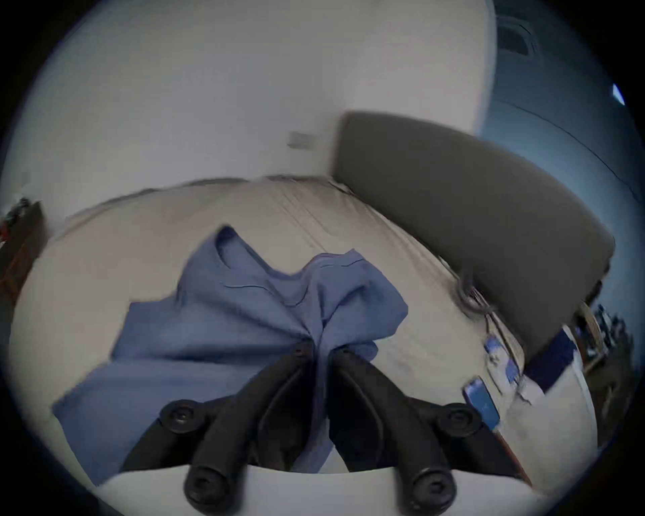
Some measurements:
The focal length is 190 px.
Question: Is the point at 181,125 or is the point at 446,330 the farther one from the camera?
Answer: That would be the point at 181,125.

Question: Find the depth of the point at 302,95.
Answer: I'd say 85.1 cm.

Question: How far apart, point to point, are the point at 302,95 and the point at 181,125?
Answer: About 70.2 cm.

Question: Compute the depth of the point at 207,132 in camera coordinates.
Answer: That's 75.8 cm.

